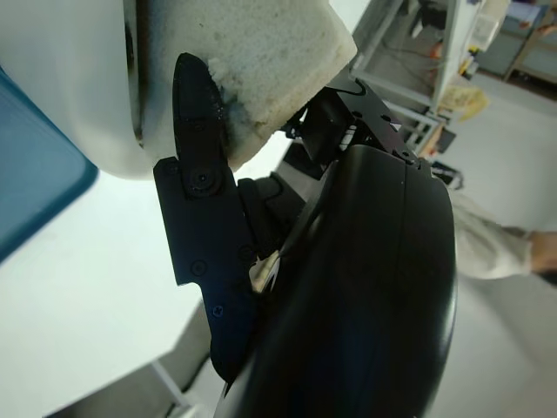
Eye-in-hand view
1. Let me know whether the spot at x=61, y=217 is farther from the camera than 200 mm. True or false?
true
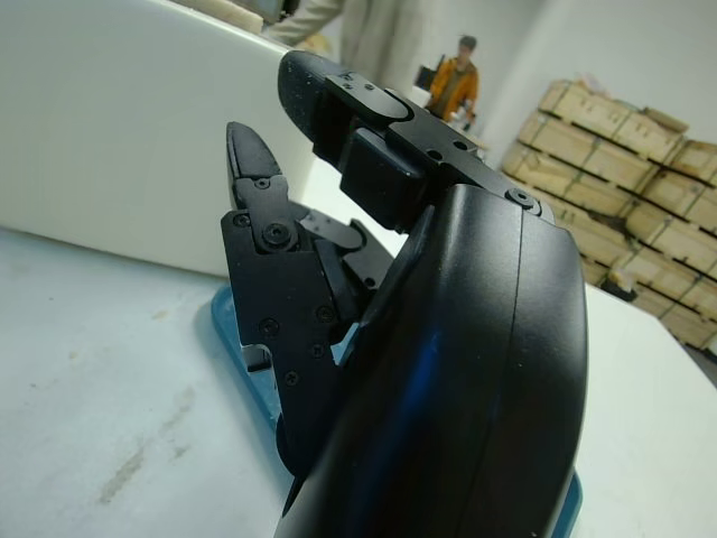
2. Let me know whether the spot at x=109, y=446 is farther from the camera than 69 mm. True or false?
true
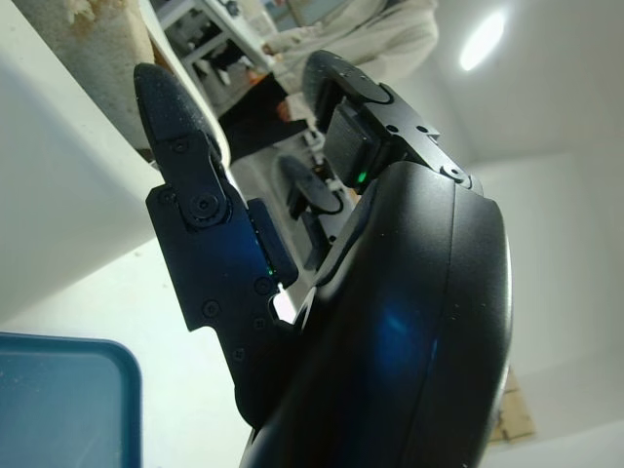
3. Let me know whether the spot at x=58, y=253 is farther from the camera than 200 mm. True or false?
false
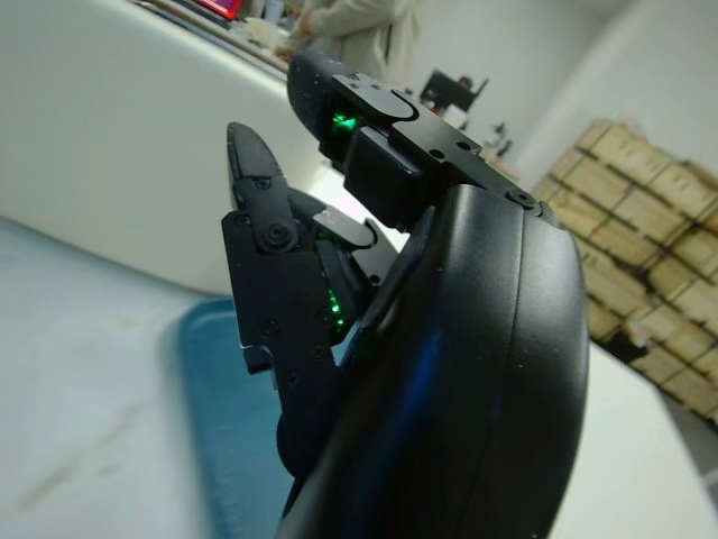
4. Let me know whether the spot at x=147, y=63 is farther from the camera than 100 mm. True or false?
true
